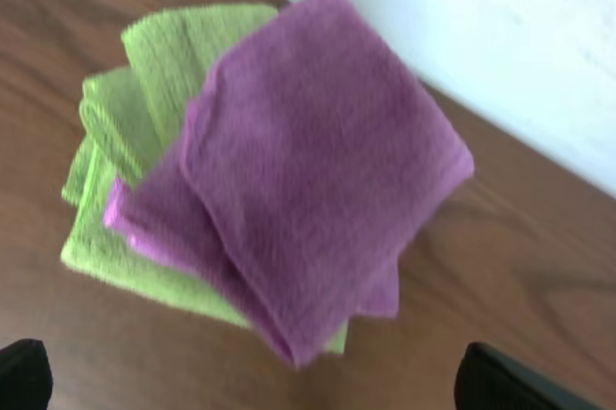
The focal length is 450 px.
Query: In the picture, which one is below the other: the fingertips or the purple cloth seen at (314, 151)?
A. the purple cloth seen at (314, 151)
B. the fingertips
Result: B. the fingertips
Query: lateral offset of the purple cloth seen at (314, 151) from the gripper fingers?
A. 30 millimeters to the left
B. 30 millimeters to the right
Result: B. 30 millimeters to the right
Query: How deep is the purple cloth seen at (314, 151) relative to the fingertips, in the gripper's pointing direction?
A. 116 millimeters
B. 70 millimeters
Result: A. 116 millimeters
